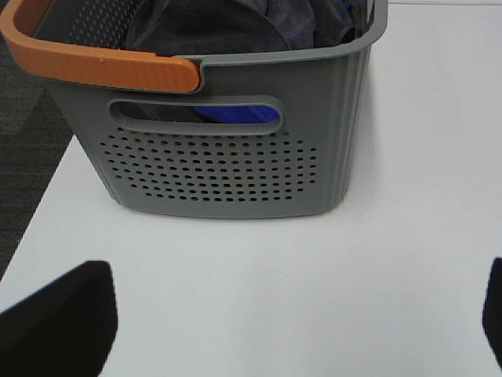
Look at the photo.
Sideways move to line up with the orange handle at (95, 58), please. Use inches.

5 inches left, more or less.

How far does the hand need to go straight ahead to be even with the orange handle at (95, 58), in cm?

Looks like 19 centimetres.

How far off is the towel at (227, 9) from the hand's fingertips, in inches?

roughly 15 inches

